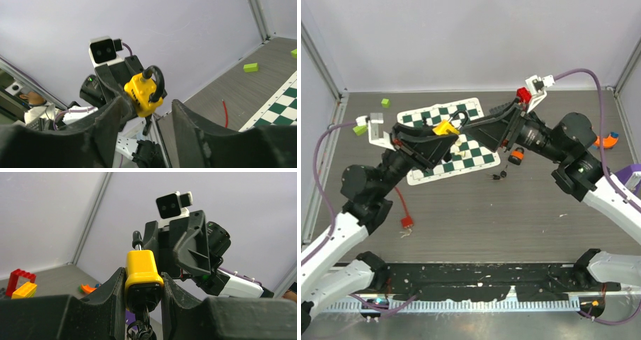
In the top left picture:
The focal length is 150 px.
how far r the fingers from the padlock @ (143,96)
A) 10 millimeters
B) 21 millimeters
B) 21 millimeters

